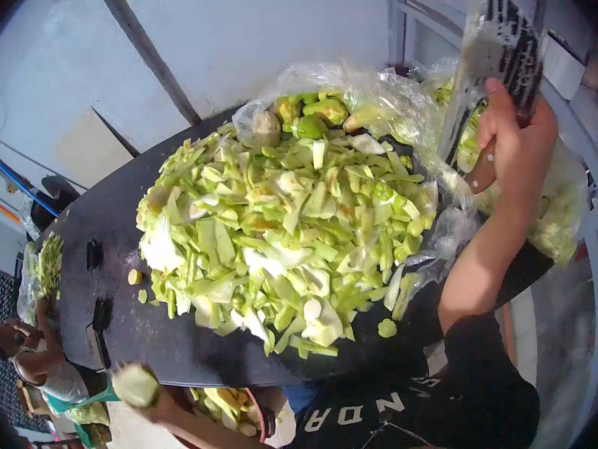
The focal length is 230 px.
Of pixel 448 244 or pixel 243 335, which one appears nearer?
pixel 448 244

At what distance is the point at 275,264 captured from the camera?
38.6cm

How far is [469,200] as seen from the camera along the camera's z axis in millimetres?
333

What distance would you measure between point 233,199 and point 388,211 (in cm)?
27.6

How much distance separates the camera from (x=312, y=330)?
14.24 inches

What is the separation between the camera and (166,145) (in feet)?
2.07

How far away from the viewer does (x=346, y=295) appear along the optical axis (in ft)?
1.24

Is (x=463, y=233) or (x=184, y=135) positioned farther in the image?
(x=184, y=135)

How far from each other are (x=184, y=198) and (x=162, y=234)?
0.08 metres

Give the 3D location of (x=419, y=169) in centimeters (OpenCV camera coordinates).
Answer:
(26.7, -12.0, 44.6)

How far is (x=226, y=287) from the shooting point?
1.238 feet

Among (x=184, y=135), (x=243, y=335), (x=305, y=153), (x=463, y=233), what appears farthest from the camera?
(x=184, y=135)

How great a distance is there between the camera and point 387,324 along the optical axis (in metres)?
0.34

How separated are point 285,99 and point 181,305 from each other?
0.53 meters

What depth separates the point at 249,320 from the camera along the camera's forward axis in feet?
1.26

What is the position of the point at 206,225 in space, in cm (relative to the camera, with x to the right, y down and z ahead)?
(-15.7, 0.2, 37.1)

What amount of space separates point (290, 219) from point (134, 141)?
51.25 inches

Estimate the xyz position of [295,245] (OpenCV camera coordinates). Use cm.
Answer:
(-0.5, 3.3, 37.1)

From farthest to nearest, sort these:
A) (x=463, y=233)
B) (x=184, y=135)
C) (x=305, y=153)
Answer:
(x=184, y=135) > (x=305, y=153) > (x=463, y=233)

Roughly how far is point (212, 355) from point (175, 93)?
128.4 centimetres

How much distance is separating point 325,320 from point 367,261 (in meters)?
0.12

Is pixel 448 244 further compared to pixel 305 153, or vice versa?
pixel 305 153

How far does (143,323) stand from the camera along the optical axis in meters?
0.43
